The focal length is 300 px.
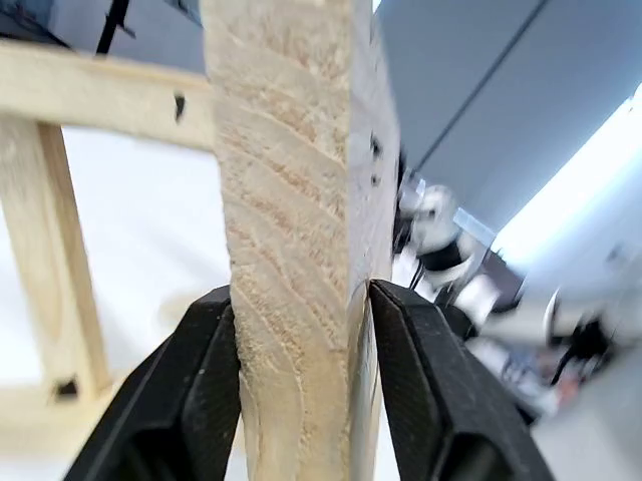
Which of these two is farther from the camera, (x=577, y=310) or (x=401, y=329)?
(x=577, y=310)

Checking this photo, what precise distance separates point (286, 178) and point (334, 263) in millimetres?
21

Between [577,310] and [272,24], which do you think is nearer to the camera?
[272,24]

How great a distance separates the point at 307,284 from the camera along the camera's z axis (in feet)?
0.22

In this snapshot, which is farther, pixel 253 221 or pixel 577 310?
pixel 577 310

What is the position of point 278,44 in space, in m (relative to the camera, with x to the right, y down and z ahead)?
(-0.009, -0.044, 0.062)

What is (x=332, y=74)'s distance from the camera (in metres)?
0.06

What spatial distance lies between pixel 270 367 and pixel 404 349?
0.106 feet

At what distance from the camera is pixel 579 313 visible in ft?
1.19

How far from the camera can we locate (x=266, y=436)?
0.261ft

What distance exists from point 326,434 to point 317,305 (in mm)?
35

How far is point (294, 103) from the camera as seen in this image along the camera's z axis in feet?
0.21

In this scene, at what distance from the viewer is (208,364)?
60mm

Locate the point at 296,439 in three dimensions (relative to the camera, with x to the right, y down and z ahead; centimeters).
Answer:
(-0.6, 4.5, 7.8)

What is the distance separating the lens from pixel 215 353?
0.204 ft

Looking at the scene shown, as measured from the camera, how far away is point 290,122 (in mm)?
64
